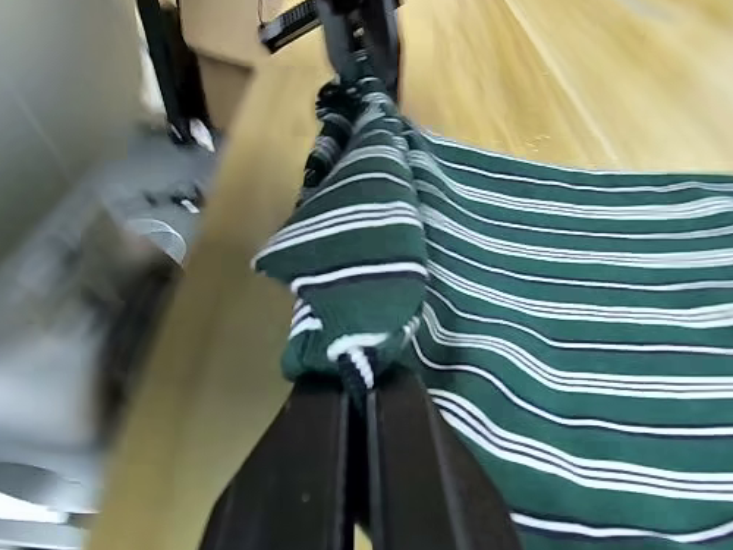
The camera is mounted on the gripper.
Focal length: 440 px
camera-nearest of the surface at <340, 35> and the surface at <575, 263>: The surface at <575, 263>.
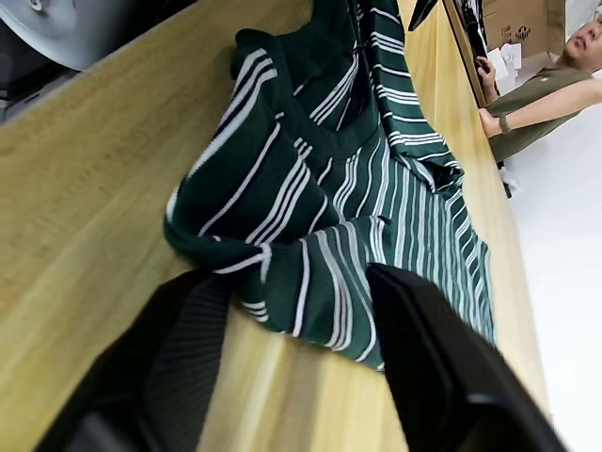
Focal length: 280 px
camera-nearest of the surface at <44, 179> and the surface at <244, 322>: The surface at <44, 179>.
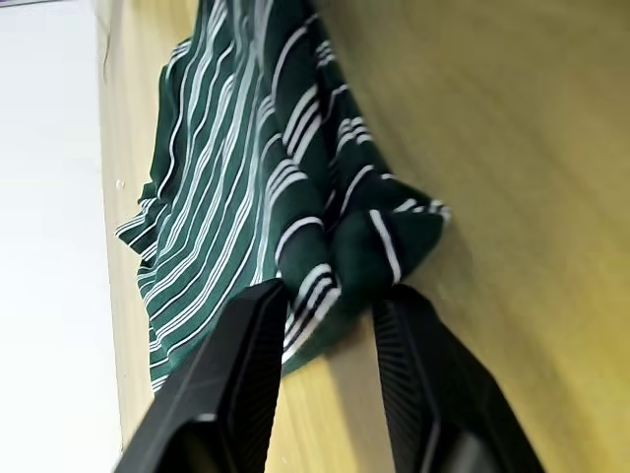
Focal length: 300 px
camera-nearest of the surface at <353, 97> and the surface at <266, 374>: The surface at <266, 374>.
